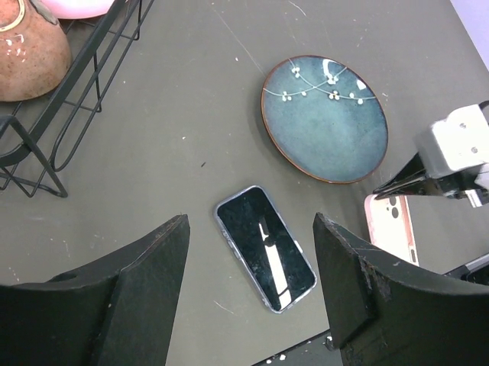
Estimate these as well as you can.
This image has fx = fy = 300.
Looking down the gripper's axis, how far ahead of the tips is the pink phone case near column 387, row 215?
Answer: 14.7 centimeters
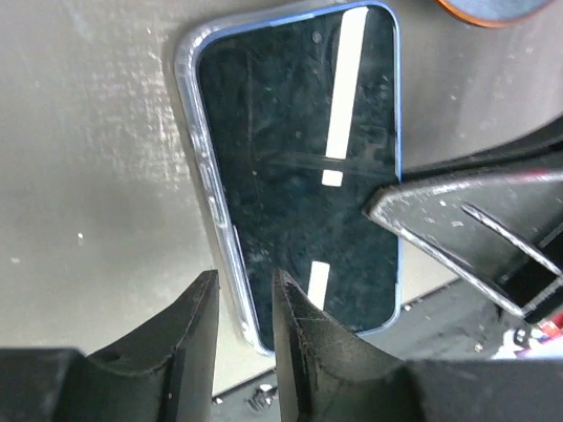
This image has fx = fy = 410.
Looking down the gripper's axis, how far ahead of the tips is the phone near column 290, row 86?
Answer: 5.0 centimeters
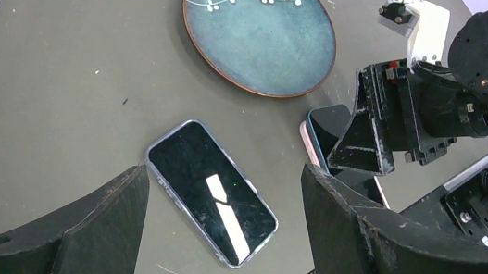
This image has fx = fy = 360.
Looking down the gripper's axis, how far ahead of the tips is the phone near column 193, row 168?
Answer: 12.5 centimeters
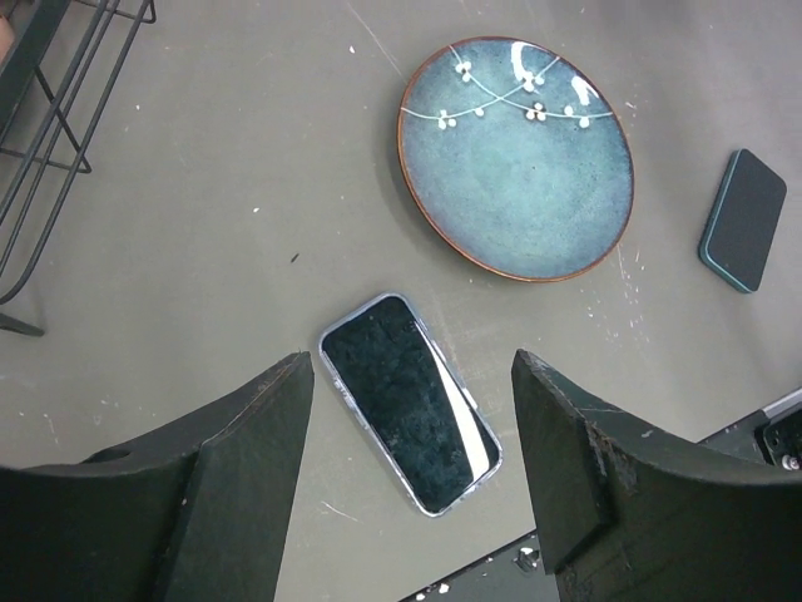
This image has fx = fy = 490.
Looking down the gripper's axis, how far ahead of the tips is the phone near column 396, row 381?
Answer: 9.9 centimeters
